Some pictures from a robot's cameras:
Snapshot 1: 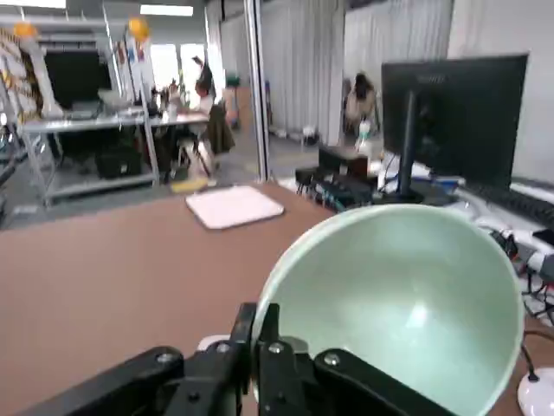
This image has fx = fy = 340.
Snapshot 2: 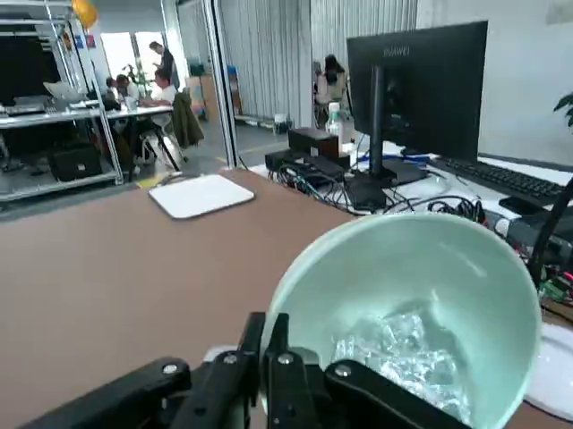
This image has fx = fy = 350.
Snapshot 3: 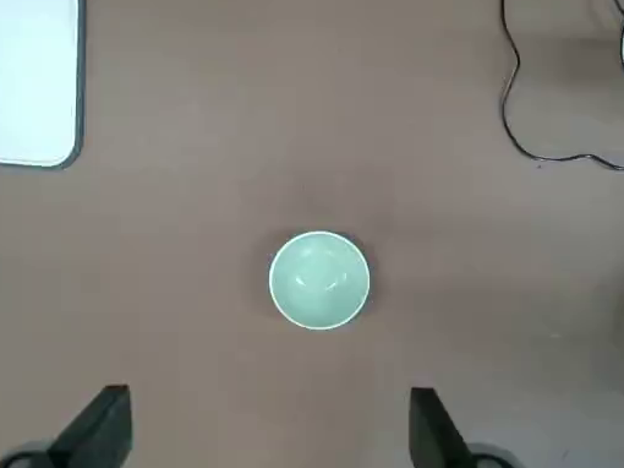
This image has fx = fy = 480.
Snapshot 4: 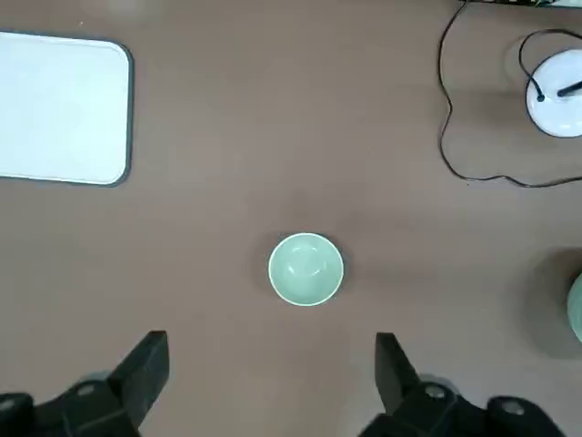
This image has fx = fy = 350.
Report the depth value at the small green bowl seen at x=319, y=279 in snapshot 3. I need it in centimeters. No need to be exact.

62

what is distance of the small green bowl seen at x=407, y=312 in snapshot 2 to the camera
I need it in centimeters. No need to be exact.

20

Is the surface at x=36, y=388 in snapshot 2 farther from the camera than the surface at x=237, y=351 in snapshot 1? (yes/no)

Yes.

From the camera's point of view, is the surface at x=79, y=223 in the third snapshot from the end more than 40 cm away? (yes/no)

Yes.

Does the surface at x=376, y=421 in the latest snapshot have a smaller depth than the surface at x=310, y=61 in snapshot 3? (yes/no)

Yes.

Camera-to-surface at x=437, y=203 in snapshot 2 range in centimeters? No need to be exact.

87

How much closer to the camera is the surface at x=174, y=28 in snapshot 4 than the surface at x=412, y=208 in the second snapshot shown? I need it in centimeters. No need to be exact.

27

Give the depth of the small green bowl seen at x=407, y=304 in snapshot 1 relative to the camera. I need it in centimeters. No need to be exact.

20

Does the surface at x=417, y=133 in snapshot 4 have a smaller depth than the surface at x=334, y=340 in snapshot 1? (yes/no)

No.

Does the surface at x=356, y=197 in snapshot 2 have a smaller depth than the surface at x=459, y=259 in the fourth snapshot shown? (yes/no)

No.

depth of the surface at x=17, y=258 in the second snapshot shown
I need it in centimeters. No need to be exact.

75

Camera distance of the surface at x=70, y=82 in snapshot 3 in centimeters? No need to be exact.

59

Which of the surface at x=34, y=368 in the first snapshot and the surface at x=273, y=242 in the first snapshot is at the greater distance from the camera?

surface at x=273, y=242 in the first snapshot

